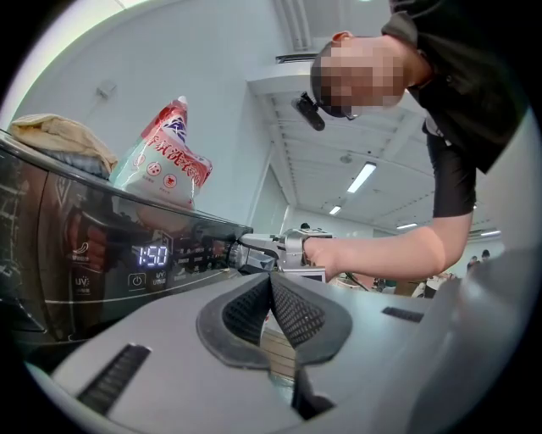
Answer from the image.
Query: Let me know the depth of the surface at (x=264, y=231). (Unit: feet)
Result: Close to 10.6 ft.
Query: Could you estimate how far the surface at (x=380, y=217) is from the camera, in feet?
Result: 14.1 ft, roughly.
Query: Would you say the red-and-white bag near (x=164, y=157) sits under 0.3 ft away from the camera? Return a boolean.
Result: False
